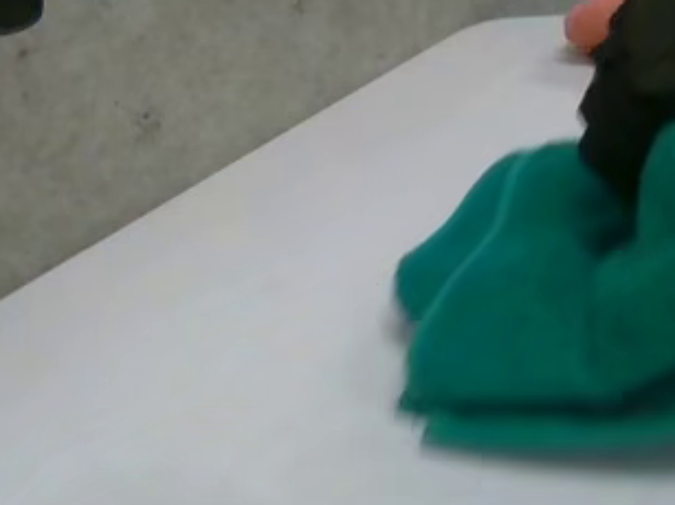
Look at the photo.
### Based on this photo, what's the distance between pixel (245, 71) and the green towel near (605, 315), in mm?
approximately 556mm

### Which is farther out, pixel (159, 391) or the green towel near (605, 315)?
pixel (159, 391)

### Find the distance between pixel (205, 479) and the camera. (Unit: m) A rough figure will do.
approximately 0.40m

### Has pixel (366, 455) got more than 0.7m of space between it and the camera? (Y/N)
N

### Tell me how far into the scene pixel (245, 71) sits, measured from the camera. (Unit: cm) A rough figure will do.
approximately 82cm

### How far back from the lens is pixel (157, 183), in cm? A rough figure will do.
approximately 77cm

